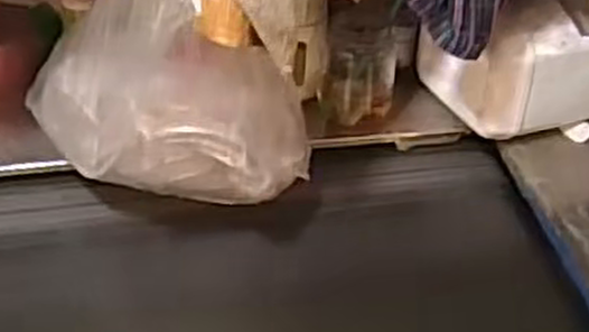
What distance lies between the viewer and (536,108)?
96.8 cm

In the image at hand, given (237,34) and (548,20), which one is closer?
(237,34)

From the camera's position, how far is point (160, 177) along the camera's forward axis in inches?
31.79

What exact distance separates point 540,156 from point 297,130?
304 millimetres

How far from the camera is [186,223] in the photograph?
3.053ft

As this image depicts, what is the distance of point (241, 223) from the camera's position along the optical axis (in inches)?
36.84

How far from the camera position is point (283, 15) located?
2.284ft

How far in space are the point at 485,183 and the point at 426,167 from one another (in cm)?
6.7

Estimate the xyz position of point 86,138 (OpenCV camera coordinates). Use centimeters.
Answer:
(-18.8, -2.6, 83.6)

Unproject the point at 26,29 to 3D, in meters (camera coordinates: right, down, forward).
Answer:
(-0.308, -0.158, 1.058)

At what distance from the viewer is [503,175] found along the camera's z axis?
3.215 ft

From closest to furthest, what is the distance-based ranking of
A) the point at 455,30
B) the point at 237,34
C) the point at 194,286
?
1. the point at 237,34
2. the point at 455,30
3. the point at 194,286

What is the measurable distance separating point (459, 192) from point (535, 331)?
188 mm

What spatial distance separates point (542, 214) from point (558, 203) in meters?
0.021

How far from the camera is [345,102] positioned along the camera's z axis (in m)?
1.003

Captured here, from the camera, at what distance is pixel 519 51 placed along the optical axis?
0.920m

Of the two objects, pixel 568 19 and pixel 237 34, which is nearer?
pixel 237 34

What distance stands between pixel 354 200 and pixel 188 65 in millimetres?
288

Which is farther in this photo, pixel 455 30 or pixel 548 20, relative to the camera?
pixel 548 20

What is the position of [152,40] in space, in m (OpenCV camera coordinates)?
(-0.107, -0.095, 0.690)

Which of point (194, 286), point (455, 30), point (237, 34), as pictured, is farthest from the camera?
point (194, 286)

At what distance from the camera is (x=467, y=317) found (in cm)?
83.1

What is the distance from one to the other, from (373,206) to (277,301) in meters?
0.141
